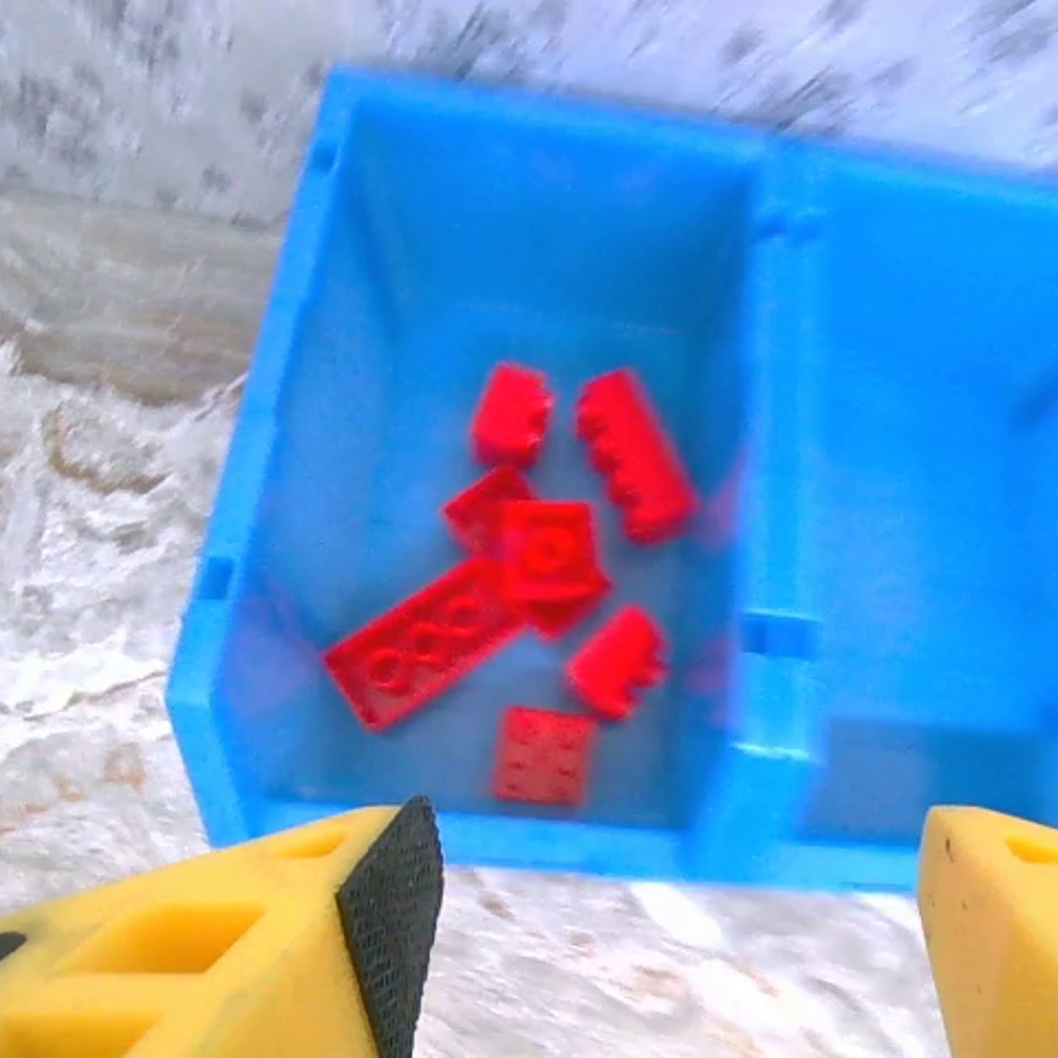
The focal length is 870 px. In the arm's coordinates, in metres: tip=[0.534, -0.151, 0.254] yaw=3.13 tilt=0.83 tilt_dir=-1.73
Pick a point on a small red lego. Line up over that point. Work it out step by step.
Small red lego: at (545, 748)
Going straight down, the gripper lands at: (580, 861)
Offset right in the picture: about -0.011 m
Offset up in the picture: about 0.038 m
Picture right, in the arm's axes = (cos(yaw), sin(yaw)) = (cos(3.13), sin(3.13)) = (-1.000, 0.012)
Picture up, in the arm's axes = (-sin(yaw), cos(yaw)) = (-0.012, -1.000)
Move = offset right * picture right + offset up * picture up = -0.011 * (-1.000, 0.012) + 0.038 * (-0.012, -1.000) = (0.011, -0.038) m
Target = tip + move = (0.534, -0.151) + (0.011, -0.038) = (0.545, -0.189) m
Length of the move = sqrt(0.011^2 + (-0.038)^2) = 0.040 m
Lined up already (within 0.02 m)? 0.040 >= 0.02, so no
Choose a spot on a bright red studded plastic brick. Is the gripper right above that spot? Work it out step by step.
Bright red studded plastic brick: at (514, 406)
Going straight down, the gripper lands at: (580, 861)
Offset right in the picture: about -0.030 m
Offset up in the picture: about 0.163 m
Picture right, in the arm's axes = (cos(yaw), sin(yaw)) = (cos(3.13), sin(3.13)) = (-1.000, 0.012)
Picture up, in the arm's axes = (-sin(yaw), cos(yaw)) = (-0.012, -1.000)
Move = offset right * picture right + offset up * picture up = -0.030 * (-1.000, 0.012) + 0.163 * (-0.012, -1.000) = (0.028, -0.163) m
Target = tip + move = (0.534, -0.151) + (0.028, -0.163) = (0.562, -0.314) m
Length of the move = sqrt(0.028^2 + (-0.163)^2) = 0.165 m
Lined up (within 0.02 m)? 0.165 >= 0.02, so no
